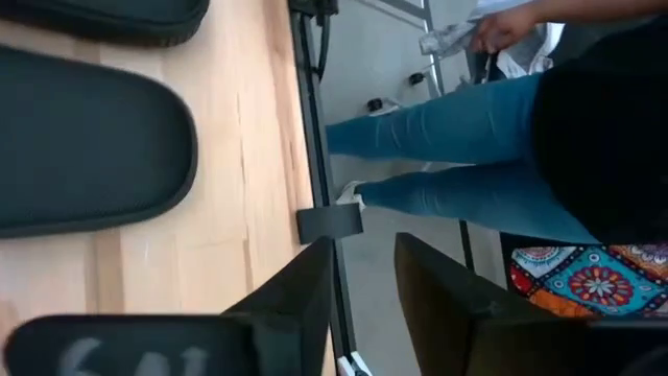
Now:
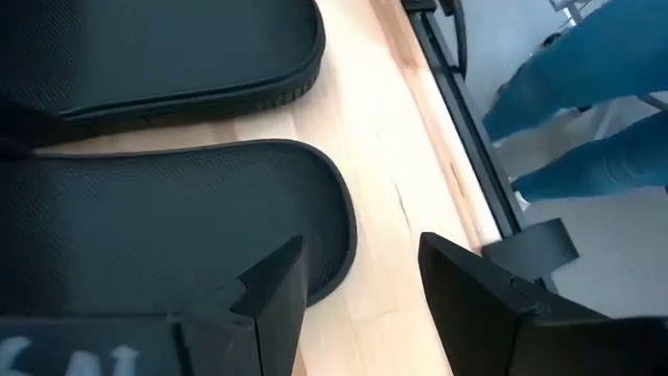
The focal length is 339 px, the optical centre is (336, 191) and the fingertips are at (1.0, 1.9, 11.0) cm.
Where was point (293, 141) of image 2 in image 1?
[159, 81]
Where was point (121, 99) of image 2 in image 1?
out of view
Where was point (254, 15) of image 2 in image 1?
out of view
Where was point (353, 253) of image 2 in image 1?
[188, 186]
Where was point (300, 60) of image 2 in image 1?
[181, 12]
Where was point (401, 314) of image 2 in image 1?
[220, 246]
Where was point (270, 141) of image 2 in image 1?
[134, 75]
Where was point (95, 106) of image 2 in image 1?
out of view
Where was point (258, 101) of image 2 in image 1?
[130, 35]
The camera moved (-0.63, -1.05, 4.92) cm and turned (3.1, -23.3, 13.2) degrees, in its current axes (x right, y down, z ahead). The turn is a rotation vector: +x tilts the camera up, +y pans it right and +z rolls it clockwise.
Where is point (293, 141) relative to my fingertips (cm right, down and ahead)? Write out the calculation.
Same point in image 1: (159, 81)
Lens distortion: small
Corrected for the turn = (159, 81) rotated by (-3.1, 23.3, -13.2) degrees = (296, 136)
Shift in y = 136 - 141 = -5 px, too small to triangulate
Depth ≈ 18.3 cm
Right of the camera = (x - centre x) × depth / focal length = (293 - 336) × 18.3 / 339 = -2.3 cm
Down from the camera = (y - centre y) × depth / focal length = (141 - 191) × 18.3 / 339 = -2.7 cm
From the fingertips = (right, down, depth) - fingertips = (-2.3, -2.7, 18.3) - (1.0, 1.9, 11.0) = (-3.3, -4.6, 7.3) cm
Between the fingers? no
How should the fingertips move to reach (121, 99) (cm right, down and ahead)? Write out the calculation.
Same point in image 1: out of view, so can't triangulate
Depth ≈ 16.8 cm
Right of the camera ≈ -10.8 cm
Down from the camera ≈ -4.6 cm
From the fingertips = (right, down, depth) - fingertips = (-10.8, -4.6, 16.8) - (1.0, 1.9, 11.0) = (-11.8, -6.5, 5.8) cm
Between the fingers? no
